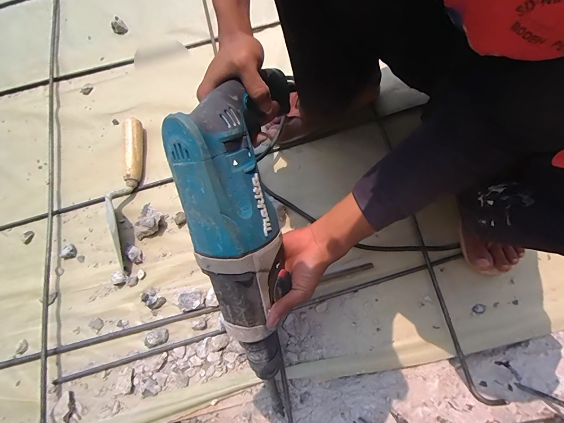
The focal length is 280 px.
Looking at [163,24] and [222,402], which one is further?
[163,24]

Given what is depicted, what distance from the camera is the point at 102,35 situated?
1.942 ft

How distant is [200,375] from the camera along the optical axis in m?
0.42

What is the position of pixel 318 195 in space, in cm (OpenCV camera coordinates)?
(6.4, -2.9, 50.1)

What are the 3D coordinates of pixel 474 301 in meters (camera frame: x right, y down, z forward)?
(0.300, 0.141, 0.438)

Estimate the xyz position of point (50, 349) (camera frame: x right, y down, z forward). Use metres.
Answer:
(-0.348, 0.208, 0.423)

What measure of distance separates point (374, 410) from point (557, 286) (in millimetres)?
339

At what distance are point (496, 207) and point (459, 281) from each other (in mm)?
166

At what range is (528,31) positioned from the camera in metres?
0.17

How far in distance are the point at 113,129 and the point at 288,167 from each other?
34.0 cm

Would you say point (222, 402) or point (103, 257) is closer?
point (222, 402)

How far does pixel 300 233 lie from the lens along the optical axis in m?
0.35

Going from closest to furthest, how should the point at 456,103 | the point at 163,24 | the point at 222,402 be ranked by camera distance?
the point at 456,103 → the point at 222,402 → the point at 163,24

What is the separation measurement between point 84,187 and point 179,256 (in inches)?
8.30

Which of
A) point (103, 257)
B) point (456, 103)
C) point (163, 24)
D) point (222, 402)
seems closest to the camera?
point (456, 103)

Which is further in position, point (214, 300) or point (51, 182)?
point (51, 182)

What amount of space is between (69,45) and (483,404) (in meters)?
0.96

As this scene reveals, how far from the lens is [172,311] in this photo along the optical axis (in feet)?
1.46

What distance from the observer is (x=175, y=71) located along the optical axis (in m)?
0.56

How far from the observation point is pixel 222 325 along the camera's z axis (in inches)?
16.65

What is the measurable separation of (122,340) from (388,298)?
41.9cm

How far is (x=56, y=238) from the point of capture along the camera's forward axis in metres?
0.47

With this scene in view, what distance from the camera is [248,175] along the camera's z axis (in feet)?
0.89
